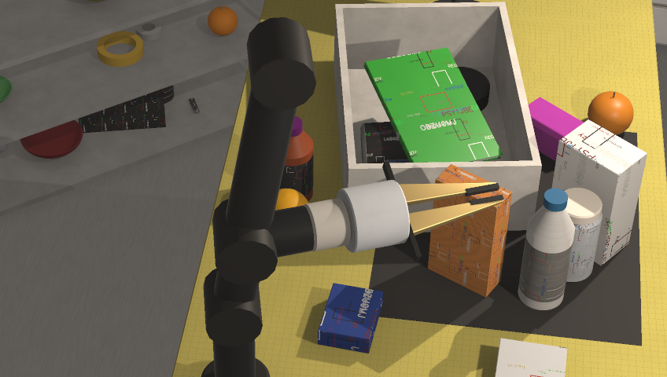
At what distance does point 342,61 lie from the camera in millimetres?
2194

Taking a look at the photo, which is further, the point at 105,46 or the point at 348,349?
the point at 105,46

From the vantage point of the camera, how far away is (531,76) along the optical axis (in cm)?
237.2

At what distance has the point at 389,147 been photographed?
7.012ft

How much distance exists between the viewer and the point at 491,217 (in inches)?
75.56

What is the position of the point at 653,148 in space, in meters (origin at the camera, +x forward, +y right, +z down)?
(2.248, 0.475, -0.059)

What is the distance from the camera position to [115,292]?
3.278 metres

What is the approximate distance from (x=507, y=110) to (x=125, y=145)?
5.160 ft

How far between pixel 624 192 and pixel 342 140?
41.4cm

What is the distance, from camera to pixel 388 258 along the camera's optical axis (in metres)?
2.065

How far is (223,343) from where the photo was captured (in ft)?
5.778

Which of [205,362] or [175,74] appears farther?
[175,74]

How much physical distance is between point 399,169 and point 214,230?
0.467 metres

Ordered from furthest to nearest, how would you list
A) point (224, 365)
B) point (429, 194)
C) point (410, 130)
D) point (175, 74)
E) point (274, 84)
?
point (175, 74)
point (410, 130)
point (224, 365)
point (429, 194)
point (274, 84)

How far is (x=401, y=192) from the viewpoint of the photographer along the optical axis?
1.633 m

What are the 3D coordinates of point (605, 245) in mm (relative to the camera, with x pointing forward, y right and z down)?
(2035, 366, 77)

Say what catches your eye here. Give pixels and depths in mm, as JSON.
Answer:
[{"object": "bottle", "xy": [547, 253], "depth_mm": 1928}]

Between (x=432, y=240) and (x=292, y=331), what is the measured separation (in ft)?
0.737
